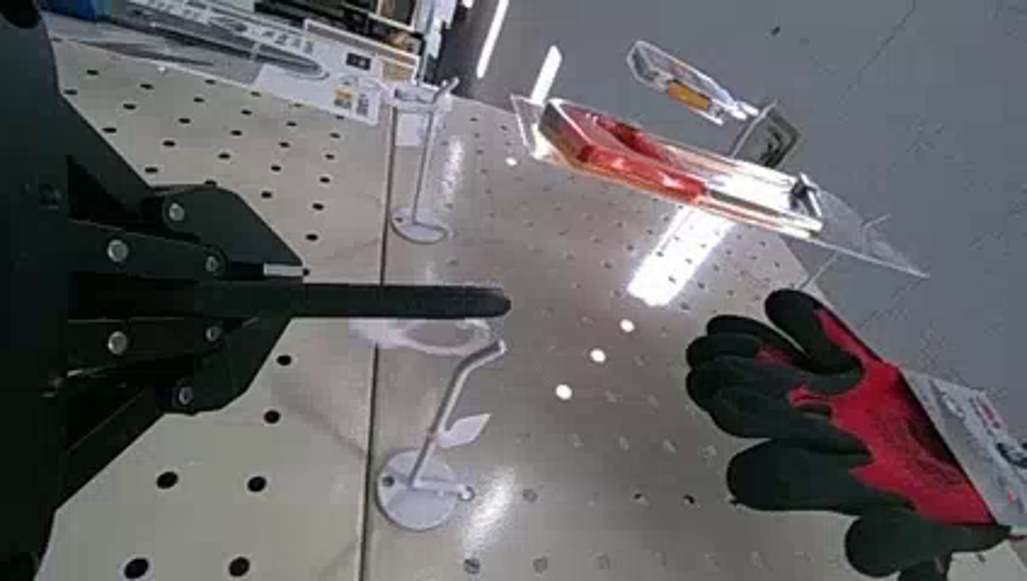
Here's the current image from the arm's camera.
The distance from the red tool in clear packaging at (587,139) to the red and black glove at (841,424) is 185mm.
